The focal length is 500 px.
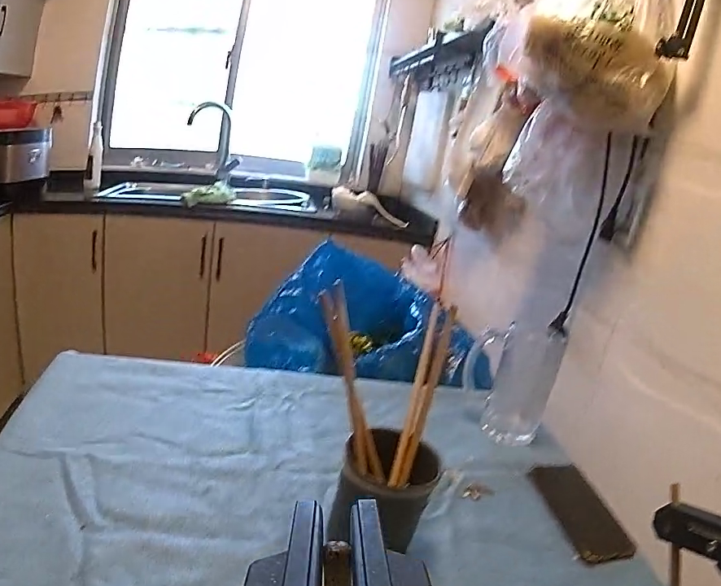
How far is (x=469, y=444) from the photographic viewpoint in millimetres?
608

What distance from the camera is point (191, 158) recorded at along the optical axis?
2045mm

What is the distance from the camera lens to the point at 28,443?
424mm

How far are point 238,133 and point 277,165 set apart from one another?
227mm

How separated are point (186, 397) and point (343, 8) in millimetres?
1975

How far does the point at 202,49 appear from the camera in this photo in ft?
6.374

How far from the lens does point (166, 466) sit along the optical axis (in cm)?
45.1

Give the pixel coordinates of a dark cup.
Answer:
[387,495]

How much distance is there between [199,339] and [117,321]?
299mm

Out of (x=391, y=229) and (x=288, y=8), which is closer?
(x=391, y=229)

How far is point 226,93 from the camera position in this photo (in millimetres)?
1987

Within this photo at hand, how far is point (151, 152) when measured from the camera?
6.625 ft

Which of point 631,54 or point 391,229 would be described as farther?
point 391,229

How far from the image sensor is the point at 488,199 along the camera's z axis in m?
1.219

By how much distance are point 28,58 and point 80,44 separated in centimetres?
23.6

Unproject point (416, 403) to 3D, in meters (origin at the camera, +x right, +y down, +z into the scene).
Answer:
(0.048, 0.093, 0.419)

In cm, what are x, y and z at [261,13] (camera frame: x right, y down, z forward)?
(-40.3, -124.2, 191.7)

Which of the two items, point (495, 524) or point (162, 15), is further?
point (162, 15)
